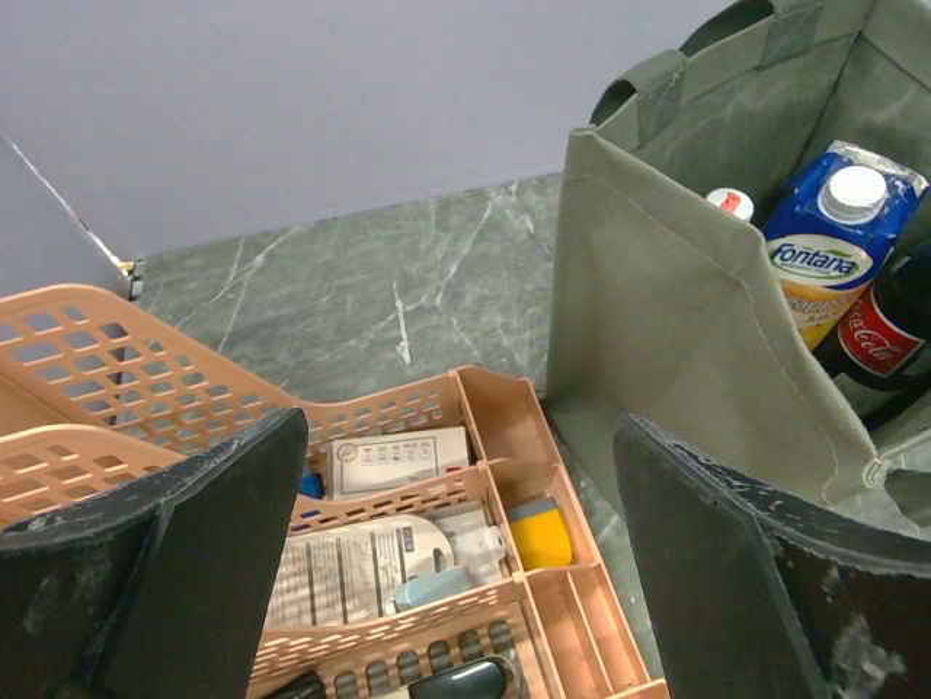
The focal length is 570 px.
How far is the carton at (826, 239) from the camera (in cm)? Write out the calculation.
Actual size ≈ 7.0 cm
Edges: (774, 210), (879, 270)
Size in the image = sqrt((879 - 774)^2 + (270 - 210)^2) = 121 px
Distance = focal length * actual size / size in the image = 570 * 7.0 / 121 = 33.0 cm
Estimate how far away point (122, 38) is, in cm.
47.7
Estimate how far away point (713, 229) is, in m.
0.253
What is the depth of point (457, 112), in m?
0.606
